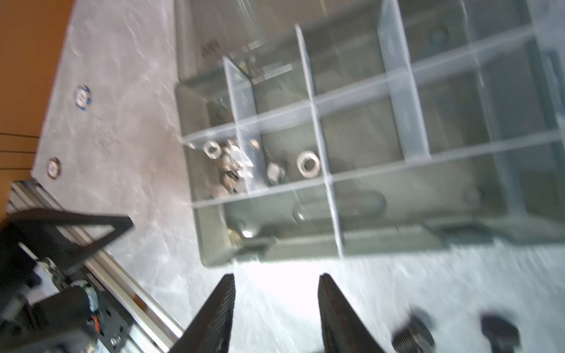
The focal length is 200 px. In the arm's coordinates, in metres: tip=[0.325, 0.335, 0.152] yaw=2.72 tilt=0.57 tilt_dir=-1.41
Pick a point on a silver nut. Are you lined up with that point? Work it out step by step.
Silver nut: pixel (307, 161)
Where the gripper would land: (314, 219)
Error right in the picture: about -0.009 m
Error up in the picture: about 0.061 m
Picture right, in the arm's axes = (cos(yaw), sin(yaw)) = (cos(2.72), sin(2.72)) = (-0.912, 0.409)
Picture up, in the arm's axes = (-sin(yaw), cos(yaw)) = (-0.409, -0.912)
Move = error right * picture right + error up * picture up = -0.009 * (-0.912, 0.409) + 0.061 * (-0.409, -0.912) = (-0.017, -0.059) m
Goal = tip + move = (0.325, 0.335) + (-0.017, -0.059) = (0.308, 0.276) m
Distance to move = sqrt((-0.017)^2 + (-0.059)^2) = 0.061 m
Lined up (within 0.02 m)? 0.061 >= 0.02, so no
